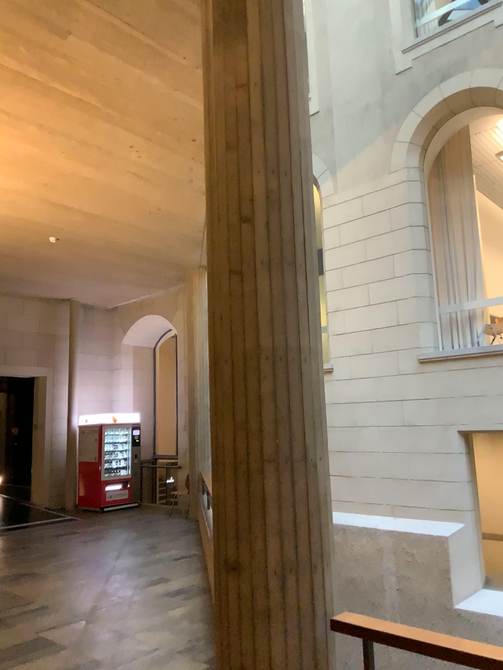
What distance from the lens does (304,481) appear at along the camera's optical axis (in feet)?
7.60

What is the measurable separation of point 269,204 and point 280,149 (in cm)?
29

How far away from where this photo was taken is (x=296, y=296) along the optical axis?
8.11 feet

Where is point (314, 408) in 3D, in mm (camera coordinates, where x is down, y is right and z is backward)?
(351, 279, -2426)

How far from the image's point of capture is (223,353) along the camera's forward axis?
245 centimetres

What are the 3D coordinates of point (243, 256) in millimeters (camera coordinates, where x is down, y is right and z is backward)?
(-320, -30, -2498)

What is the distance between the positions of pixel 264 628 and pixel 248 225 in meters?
1.68

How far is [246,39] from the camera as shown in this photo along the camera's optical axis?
2662 millimetres

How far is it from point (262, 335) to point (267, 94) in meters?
1.16

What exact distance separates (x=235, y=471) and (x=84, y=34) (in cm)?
369

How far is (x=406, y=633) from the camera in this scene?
1996mm

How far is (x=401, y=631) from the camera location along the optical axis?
2021mm

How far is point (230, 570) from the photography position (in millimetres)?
2332

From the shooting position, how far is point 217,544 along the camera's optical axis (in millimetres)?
2387

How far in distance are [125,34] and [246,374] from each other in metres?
3.37

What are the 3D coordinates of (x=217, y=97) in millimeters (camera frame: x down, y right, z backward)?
(-1112, -159, -2680)

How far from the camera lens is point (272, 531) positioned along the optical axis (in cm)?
227
